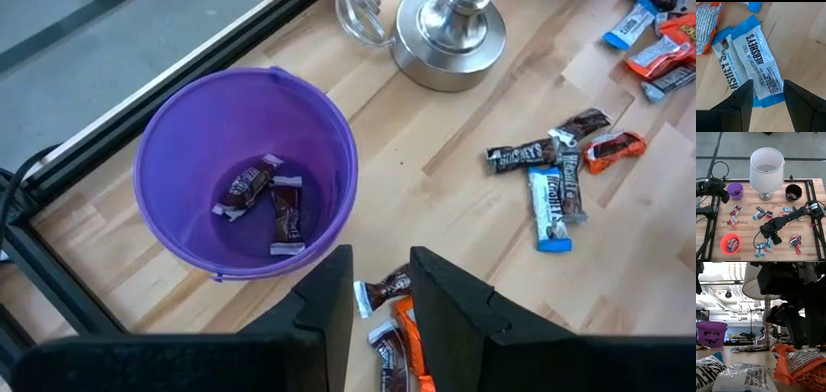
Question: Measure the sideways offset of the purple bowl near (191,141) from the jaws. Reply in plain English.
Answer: Relative to the jaws, the side-to-side position of the purple bowl near (191,141) is 0.137 meters to the left.

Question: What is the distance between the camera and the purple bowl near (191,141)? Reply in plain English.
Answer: The purple bowl near (191,141) lies at roughly 0.275 meters from the camera.

